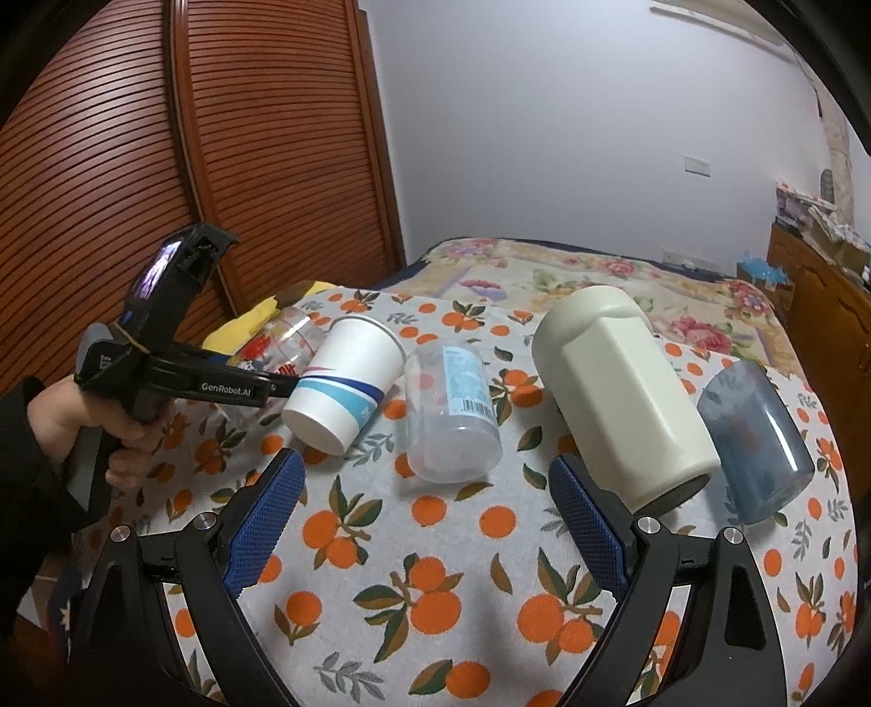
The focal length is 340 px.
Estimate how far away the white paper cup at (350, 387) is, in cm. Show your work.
Real span ≈ 5.4 cm
Endpoints: (310, 364), (379, 404)
Span in pixels = √((379 − 310)² + (404 − 364)²) = 80 px
Depth = focal length × real span ÷ span in pixels = 340 × 5.4 ÷ 80 = 23.0 cm
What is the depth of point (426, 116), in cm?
171.0
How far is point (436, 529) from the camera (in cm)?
17.3
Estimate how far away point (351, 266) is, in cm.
108.2
